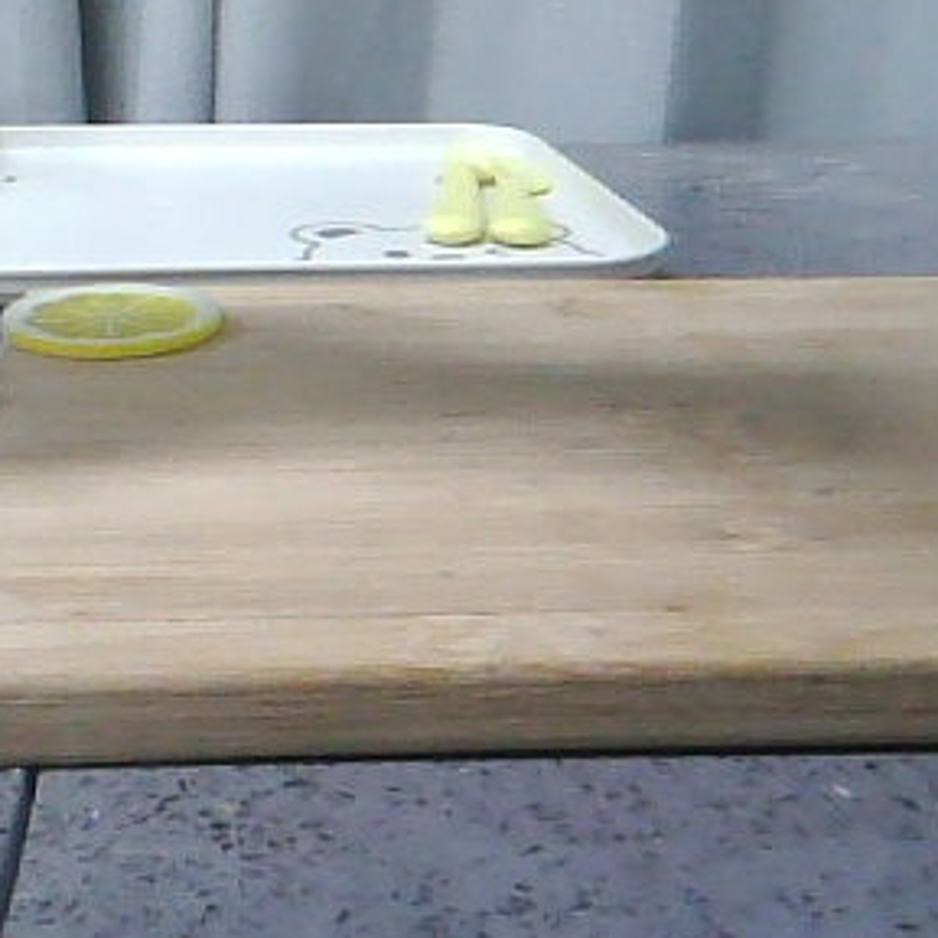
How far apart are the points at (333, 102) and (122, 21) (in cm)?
11.3
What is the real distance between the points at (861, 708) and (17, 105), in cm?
61.6
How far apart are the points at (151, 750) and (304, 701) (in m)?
0.026
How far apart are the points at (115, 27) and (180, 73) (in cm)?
5.2
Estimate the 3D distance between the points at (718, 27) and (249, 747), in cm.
67.5
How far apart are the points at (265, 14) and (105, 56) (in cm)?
9.3
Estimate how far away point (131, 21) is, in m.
0.772
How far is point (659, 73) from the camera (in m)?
0.796
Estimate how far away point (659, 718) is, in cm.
25.8
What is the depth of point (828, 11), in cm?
83.9
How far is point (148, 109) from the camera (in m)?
0.779
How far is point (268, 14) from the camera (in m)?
0.772
